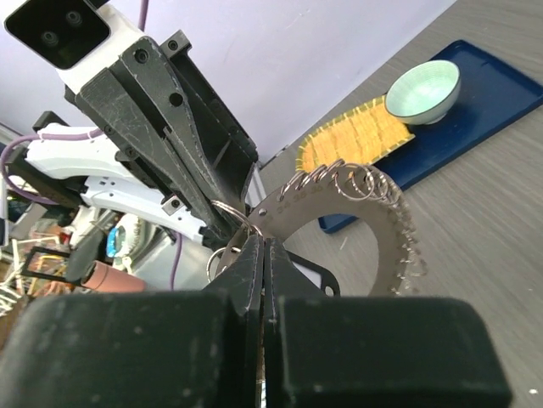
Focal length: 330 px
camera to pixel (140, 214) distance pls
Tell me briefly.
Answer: Maybe 51.4 centimetres.
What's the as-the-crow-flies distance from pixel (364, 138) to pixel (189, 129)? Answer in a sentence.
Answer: The distance is about 46.6 centimetres.
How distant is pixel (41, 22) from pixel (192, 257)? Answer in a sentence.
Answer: It comes to 66.0 centimetres.
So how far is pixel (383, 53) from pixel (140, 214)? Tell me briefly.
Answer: ~59.9 centimetres
